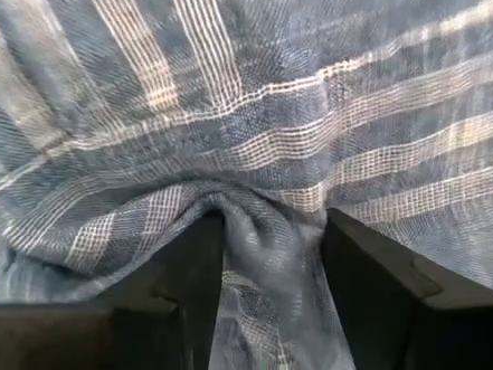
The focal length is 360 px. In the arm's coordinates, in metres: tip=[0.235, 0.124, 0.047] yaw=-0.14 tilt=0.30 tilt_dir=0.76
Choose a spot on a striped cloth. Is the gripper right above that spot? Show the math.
Striped cloth: at (256, 209)
Where the gripper would land: (273, 231)
Gap right in the picture ≈ -0.006 m
Gap up in the picture ≈ 0.008 m
Picture right, in the arm's axes = (cos(yaw), sin(yaw)) = (cos(-0.14), sin(-0.14)) = (0.990, -0.140)
Picture up, in the arm's axes = (-sin(yaw), cos(yaw)) = (0.140, 0.990)
Move = gap right · picture right + gap up · picture up = -0.006 · (0.990, -0.140) + 0.008 · (0.140, 0.990) = (-0.005, 0.009) m
Goal = tip + move = (0.235, 0.124) + (-0.005, 0.009) = (0.230, 0.133) m
Distance to move = √((-0.005)² + 0.009²) = 0.010 m
Lined up (within 0.02 m)? 0.010 < 0.02, so yes
